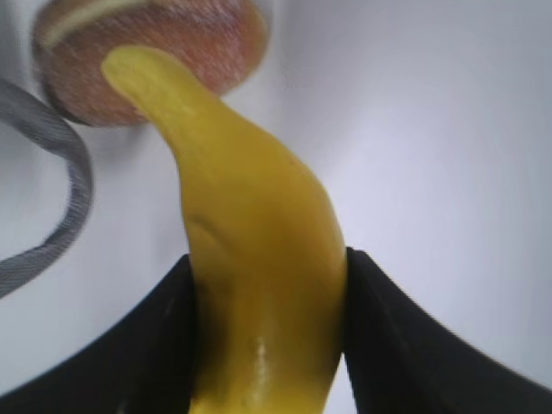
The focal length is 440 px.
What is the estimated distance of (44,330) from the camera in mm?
328

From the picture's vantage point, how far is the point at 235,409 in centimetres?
9.4

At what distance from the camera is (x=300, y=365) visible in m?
0.093

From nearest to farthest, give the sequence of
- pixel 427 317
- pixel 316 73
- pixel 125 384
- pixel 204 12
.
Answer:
pixel 125 384
pixel 427 317
pixel 204 12
pixel 316 73

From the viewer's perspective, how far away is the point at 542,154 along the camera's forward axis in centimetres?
21.7

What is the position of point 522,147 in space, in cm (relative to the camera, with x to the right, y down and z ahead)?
(12.1, -2.9, 21.8)

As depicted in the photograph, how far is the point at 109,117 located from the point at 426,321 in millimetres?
164

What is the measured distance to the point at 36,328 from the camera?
329 millimetres

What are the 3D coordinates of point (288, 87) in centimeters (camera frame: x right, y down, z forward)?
(0.6, -6.3, 23.0)

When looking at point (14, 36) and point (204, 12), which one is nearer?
point (204, 12)

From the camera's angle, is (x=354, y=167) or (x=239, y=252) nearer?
(x=239, y=252)

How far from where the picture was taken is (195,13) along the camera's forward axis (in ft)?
0.586

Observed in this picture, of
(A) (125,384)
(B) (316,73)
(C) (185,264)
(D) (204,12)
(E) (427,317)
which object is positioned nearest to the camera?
(A) (125,384)

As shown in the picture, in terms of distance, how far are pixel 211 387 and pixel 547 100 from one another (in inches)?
7.90

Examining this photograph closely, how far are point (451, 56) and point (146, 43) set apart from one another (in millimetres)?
140

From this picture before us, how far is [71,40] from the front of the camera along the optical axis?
0.182 metres

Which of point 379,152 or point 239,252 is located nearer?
point 239,252

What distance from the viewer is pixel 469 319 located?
0.840 feet

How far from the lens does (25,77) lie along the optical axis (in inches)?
10.15

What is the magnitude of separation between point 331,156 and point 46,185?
0.182 metres

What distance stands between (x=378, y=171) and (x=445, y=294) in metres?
0.082

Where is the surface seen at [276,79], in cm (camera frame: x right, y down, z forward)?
(0.0, -6.7, 23.0)

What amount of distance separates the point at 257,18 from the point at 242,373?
6.20 inches
